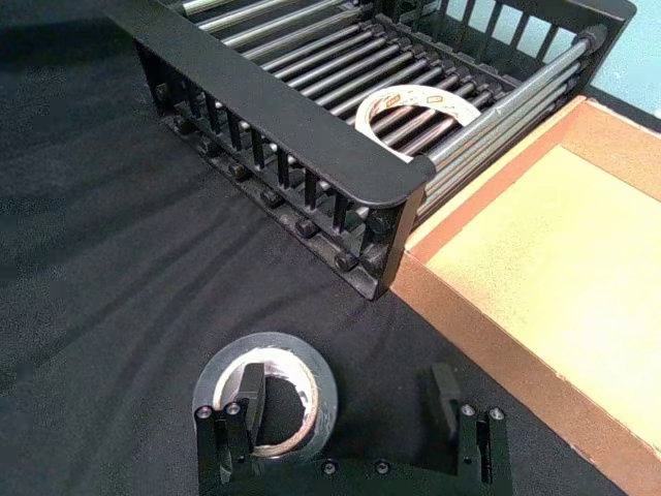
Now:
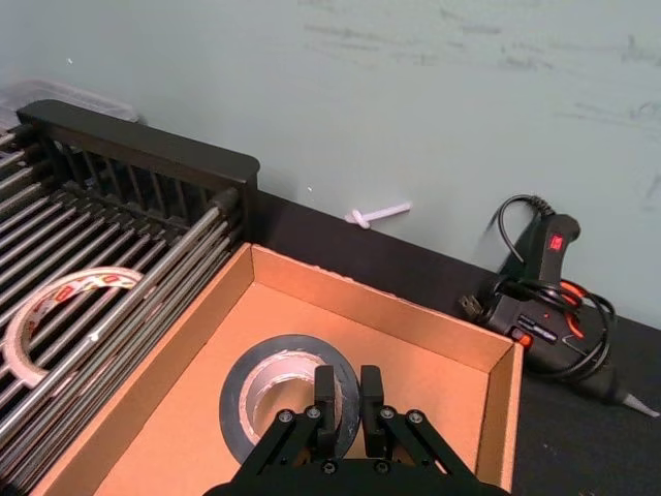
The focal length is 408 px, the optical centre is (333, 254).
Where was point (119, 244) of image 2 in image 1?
[429, 76]
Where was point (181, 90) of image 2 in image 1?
out of view
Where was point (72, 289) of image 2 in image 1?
[399, 100]
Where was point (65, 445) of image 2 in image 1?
[438, 204]
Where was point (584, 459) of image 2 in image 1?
out of view
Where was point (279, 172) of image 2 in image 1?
hidden
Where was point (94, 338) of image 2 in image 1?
[499, 112]
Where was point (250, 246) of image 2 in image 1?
[584, 100]
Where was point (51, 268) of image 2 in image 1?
[370, 81]
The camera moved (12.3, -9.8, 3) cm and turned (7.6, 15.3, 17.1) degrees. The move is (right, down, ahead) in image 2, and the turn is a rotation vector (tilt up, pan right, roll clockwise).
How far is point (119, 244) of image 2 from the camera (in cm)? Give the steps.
Match in image 1: (429, 76)
Lens distortion: small
Corrected for the turn = (429, 76) rotated by (-7.6, -15.3, -17.1) degrees = (273, 135)
Shift in x = 273 - 119 = 154 px
Pixels from centre = 273 - 333 = -60 px
Depth = (focal length · move right - pixels from centre · move ahead) / shift = (408 · 12.3 - (-60) · 3) / 154 = (5018.4 - (-180)) / 154 = 5198.4 / 154 = 33.8 cm
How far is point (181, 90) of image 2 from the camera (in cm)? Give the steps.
Match in image 1: out of view, so can't triangulate
Depth by eye ≈ 39.0 cm
